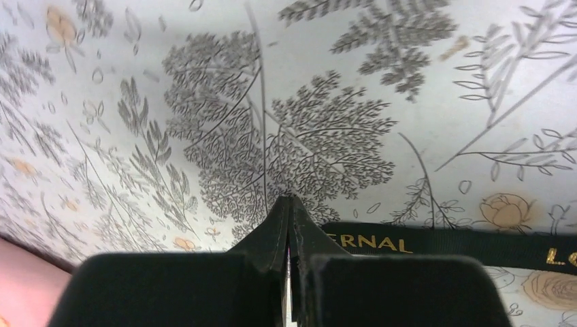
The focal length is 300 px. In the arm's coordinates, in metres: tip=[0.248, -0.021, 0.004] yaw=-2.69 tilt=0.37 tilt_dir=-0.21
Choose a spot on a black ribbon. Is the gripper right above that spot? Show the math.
Black ribbon: pixel (537, 252)
Spot straight below the gripper: (291, 199)
Gap right in the image ~ 0.111 m
Gap up in the image ~ -0.002 m
Image right, in the arm's axes = (cos(yaw), sin(yaw)) = (cos(-2.69), sin(-2.69)) = (-0.900, -0.436)
Image up, in the arm's axes = (-sin(yaw), cos(yaw)) = (0.436, -0.900)
Move = gap right * image right + gap up * image up = 0.111 * (-0.900, -0.436) + (-0.002) * (0.436, -0.900) = (-0.101, -0.047) m
New position = tip + move = (0.248, -0.021) + (-0.101, -0.047) = (0.147, -0.068) m
Length of the move = sqrt((-0.101)**2 + (-0.047)**2) = 0.111 m
Lined up (within 0.02 m)? 0.111 >= 0.02, so no
